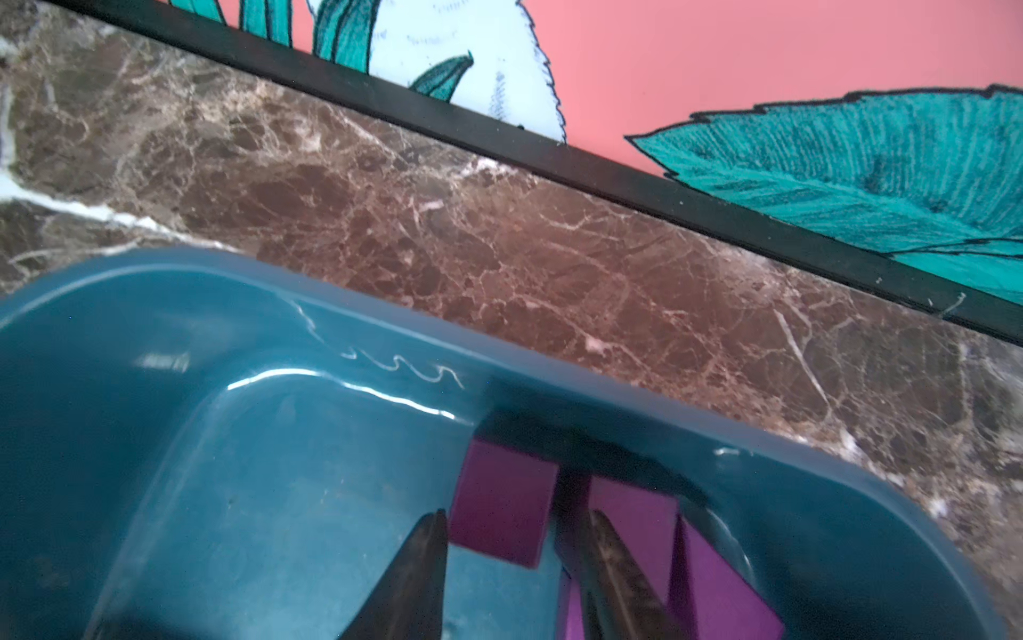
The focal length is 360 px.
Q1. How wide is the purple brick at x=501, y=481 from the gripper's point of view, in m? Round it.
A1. My estimate is 0.03m.

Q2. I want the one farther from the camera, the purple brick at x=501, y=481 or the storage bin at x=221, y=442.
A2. The storage bin, I'd say.

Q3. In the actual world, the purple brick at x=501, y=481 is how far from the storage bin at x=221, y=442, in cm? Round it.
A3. Somewhere around 10cm.

